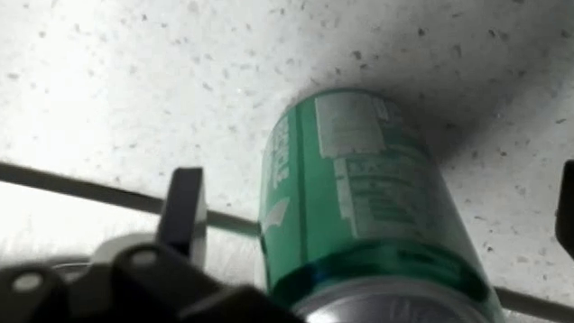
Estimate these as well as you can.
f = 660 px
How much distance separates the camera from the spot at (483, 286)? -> Roughly 0.140 metres.
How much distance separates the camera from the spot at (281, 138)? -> Roughly 0.209 metres.
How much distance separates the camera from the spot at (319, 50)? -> Roughly 0.217 metres.
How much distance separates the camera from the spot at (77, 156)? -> Roughly 0.237 metres.
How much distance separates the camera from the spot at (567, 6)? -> Roughly 0.208 metres.
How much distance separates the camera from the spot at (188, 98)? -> Roughly 0.226 metres.
